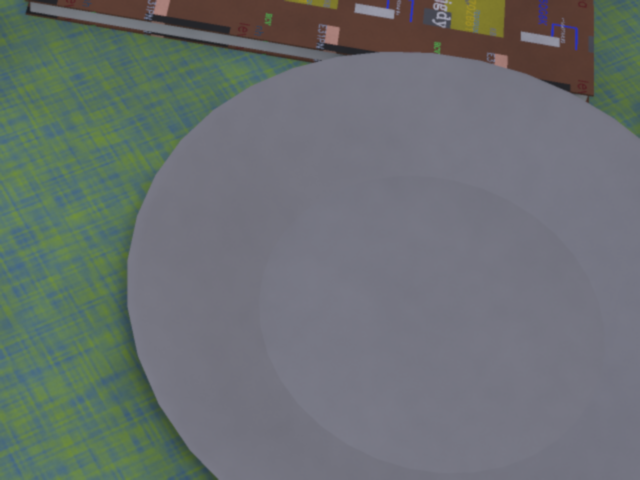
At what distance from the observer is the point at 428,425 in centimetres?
52.3

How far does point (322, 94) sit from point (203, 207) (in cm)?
7.5

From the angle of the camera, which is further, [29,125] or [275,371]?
[29,125]

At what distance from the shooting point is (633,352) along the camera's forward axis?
1.801ft

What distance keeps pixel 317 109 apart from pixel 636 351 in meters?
0.16

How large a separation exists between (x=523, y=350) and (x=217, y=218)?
12.8 centimetres

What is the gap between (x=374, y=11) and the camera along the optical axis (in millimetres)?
635

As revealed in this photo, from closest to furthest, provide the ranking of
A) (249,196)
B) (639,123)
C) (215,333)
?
(215,333) < (249,196) < (639,123)

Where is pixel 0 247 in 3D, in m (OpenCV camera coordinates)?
(-0.122, 0.003, 0.550)

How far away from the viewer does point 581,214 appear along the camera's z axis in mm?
584

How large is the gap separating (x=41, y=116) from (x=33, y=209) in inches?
1.87

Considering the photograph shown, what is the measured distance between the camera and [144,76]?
23.98 inches

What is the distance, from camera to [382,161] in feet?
1.94

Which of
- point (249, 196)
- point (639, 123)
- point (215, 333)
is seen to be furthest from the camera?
point (639, 123)

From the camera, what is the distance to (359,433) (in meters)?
0.52

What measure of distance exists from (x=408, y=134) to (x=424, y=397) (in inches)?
4.76

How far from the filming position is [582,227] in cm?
58.1

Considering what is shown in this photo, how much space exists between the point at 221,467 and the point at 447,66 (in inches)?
8.28

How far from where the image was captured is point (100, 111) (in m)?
0.59

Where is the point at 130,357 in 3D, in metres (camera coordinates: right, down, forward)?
(-0.070, 0.043, 0.529)

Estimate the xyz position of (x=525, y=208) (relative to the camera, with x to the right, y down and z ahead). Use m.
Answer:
(0.084, -0.013, 0.588)

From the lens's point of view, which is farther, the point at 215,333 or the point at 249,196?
the point at 249,196

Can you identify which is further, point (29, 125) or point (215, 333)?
point (29, 125)
